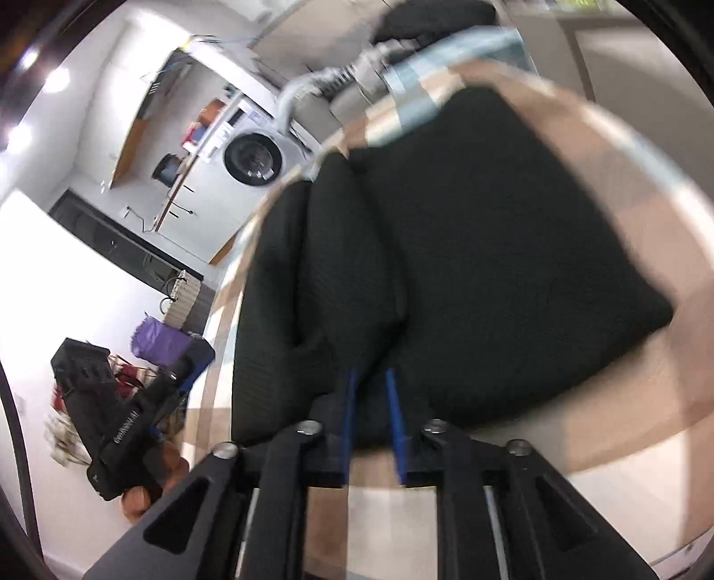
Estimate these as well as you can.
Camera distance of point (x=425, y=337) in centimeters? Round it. 16 cm
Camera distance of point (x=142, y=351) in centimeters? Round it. 122 cm
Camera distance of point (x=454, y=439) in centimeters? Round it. 7 cm
